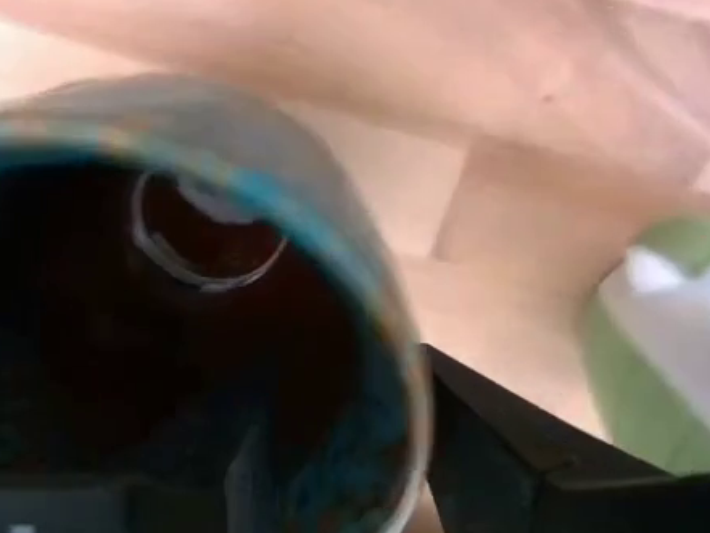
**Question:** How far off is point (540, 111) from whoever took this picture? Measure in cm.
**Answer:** 17.3 centimeters

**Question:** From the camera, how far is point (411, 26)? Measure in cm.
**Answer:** 15.8 centimeters

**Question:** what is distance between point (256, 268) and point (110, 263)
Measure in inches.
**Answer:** 1.9 inches

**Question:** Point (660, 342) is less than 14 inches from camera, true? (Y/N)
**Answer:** Y

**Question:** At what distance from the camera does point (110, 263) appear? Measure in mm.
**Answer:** 159 millimeters

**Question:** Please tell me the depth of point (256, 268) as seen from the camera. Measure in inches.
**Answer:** 7.2 inches

